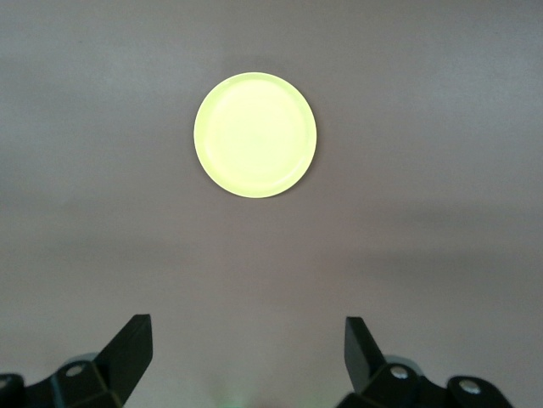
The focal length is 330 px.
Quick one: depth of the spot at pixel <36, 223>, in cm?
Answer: Approx. 56.5 cm
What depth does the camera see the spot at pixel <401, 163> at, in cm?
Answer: Approx. 50.3 cm
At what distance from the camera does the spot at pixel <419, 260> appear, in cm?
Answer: Approx. 53.3 cm
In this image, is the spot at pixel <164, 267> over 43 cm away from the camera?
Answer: Yes
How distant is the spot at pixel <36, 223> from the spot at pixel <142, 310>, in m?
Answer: Approx. 0.238 m
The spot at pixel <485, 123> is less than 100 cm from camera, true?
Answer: Yes
